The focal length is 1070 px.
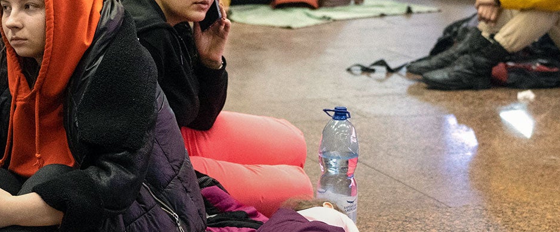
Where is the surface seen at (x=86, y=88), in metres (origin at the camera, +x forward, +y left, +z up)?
(2.53, 0.46, 0.07)

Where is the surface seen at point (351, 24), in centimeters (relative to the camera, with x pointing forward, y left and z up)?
(793, -52, 67)

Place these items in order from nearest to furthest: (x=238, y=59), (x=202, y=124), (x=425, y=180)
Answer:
(x=202, y=124) < (x=425, y=180) < (x=238, y=59)

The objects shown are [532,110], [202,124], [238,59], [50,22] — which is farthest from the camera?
[238,59]

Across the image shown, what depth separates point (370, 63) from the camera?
6500 mm

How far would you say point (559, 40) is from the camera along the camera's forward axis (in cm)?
615

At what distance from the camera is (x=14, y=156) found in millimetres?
2745

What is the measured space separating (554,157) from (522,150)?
153mm

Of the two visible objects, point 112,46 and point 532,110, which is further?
point 532,110

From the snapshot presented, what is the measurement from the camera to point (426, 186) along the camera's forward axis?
412 cm

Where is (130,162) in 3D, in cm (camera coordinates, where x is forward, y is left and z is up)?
(252, 35, -11)

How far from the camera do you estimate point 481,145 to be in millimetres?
4764

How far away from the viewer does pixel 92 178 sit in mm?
2480

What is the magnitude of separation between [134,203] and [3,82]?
472 millimetres

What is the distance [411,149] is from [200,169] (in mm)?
1585

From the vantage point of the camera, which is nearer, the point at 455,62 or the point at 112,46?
the point at 112,46

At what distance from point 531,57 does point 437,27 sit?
5.45 feet

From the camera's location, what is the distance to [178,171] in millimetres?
2801

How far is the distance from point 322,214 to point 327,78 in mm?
3196

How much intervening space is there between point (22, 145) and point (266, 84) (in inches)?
124

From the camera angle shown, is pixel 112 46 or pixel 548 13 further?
pixel 548 13

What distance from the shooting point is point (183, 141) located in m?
2.90

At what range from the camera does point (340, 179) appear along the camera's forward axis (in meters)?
3.49
